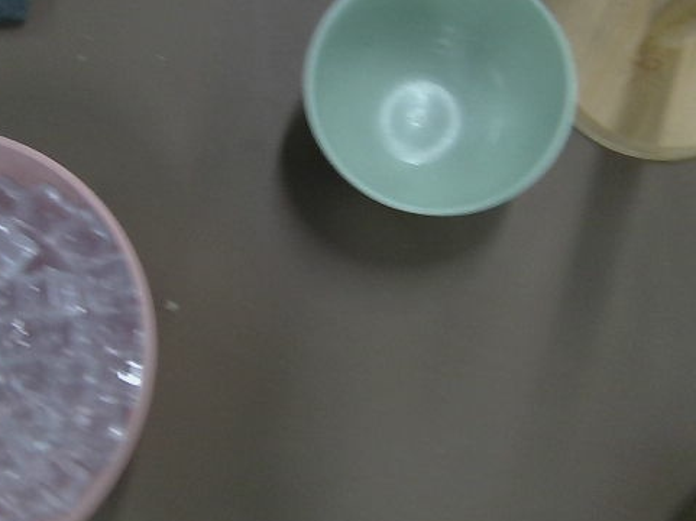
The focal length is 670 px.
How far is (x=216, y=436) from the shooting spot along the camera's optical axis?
364mm

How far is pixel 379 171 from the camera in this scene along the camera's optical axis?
361 mm

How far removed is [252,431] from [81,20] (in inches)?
10.19

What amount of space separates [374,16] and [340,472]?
9.67 inches

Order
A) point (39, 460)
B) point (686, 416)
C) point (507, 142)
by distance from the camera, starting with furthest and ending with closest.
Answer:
point (686, 416)
point (507, 142)
point (39, 460)

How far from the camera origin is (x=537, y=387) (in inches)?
14.95

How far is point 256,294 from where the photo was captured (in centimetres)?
37.3

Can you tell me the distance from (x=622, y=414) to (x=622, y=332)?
45mm

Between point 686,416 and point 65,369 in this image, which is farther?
point 686,416

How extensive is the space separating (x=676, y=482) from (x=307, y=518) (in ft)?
0.67

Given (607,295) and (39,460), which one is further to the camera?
(607,295)

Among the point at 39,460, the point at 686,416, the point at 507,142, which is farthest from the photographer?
the point at 686,416

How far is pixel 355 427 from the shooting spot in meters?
0.37

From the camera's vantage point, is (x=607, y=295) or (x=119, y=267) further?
(x=607, y=295)

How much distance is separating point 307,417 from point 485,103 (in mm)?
198

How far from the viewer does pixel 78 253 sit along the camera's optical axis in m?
0.32

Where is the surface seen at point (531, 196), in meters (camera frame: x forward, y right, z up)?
(0.390, 0.105, 0.037)

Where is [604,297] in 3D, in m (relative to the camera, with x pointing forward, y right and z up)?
(0.387, 0.144, -0.021)

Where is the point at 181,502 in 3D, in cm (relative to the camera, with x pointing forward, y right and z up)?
(35.9, -9.0, -13.1)

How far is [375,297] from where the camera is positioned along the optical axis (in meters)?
0.38

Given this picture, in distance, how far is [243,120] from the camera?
0.38 m

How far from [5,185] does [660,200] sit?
0.35 meters

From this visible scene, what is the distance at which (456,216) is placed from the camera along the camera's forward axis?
1.265ft
